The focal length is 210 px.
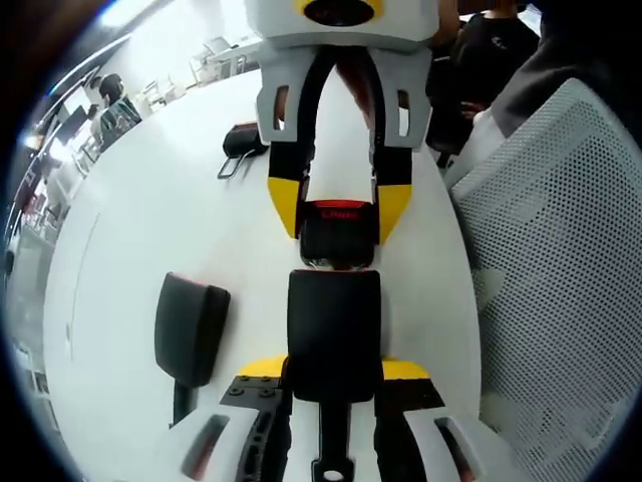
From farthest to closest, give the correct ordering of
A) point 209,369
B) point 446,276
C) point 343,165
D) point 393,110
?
point 343,165, point 446,276, point 209,369, point 393,110

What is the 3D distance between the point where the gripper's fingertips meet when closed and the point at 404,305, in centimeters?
5.7

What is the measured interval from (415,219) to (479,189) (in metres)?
0.069

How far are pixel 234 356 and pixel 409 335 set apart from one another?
123mm

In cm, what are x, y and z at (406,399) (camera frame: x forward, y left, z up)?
(6.2, -2.8, -5.3)

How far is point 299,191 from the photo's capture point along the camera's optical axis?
0.414 ft

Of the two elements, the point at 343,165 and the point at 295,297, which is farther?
the point at 343,165

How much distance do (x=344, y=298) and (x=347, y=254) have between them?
35mm

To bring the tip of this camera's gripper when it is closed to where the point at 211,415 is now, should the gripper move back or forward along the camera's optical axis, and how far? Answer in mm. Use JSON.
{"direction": "back", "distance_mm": 70}

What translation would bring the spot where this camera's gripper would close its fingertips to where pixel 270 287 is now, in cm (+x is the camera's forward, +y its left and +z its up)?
(3.1, 4.7, 3.6)

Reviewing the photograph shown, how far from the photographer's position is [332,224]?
136 mm

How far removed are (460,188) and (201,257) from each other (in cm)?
24.2

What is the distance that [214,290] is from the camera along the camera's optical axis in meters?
0.123

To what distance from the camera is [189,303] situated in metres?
0.114

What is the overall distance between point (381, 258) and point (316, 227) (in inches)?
2.07

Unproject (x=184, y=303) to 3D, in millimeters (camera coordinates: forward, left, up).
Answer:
(114, 97, -32)

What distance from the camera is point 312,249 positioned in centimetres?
13.5

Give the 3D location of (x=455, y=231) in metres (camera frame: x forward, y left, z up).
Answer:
(0.158, -0.105, 0.020)

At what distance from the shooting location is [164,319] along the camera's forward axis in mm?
109

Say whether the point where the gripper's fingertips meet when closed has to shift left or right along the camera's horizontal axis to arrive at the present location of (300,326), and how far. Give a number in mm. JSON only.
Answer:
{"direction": "left", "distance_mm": 19}

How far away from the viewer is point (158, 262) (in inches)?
6.21

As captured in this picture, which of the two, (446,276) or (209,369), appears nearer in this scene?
(209,369)

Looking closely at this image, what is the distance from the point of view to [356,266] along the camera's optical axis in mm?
138

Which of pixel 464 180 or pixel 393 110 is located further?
pixel 464 180

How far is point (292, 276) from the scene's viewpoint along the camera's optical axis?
0.364 ft

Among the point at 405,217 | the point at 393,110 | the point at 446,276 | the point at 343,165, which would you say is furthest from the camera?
the point at 343,165

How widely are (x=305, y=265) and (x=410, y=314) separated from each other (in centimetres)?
8.2
